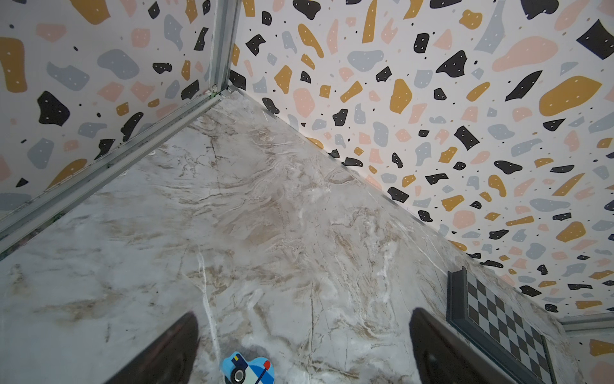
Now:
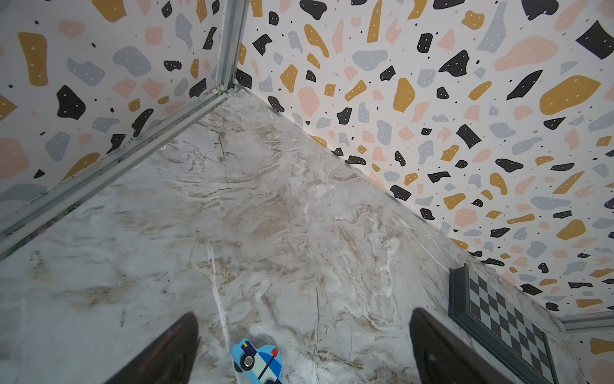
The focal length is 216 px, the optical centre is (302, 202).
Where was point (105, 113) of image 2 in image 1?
[91, 118]
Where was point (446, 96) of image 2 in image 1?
[443, 97]
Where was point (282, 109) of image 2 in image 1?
[277, 111]
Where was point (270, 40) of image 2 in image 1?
[263, 41]
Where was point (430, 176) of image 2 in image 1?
[427, 178]
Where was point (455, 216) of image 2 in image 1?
[453, 218]
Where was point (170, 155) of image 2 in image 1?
[160, 160]
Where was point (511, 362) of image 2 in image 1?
[510, 367]
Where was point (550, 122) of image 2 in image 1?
[550, 123]
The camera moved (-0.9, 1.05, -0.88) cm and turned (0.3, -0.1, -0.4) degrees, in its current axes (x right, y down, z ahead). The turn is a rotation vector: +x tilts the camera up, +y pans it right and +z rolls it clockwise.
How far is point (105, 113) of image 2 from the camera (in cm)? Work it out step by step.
Same point in image 1: (91, 118)
Lens distortion: small
Corrected for the turn = (91, 118) rotated by (-0.3, 0.1, 0.4) degrees = (93, 118)
Shift in x = 93 - 105 = -12 px
Pixels from centre = 93 - 302 = -209 px
Depth = (focal length * move right - pixels from centre * move ahead) / shift = (216 * (-0.9) - (-209) * (-0.88)) / (-12) = (-194.4 - 183.92) / (-12) = -378.32 / (-12) = 31.5 cm
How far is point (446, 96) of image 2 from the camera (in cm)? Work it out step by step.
Same point in image 1: (443, 97)
Lens distortion: small, but non-square pixels can throw off triangulation
Estimated depth ~ 41.3 cm
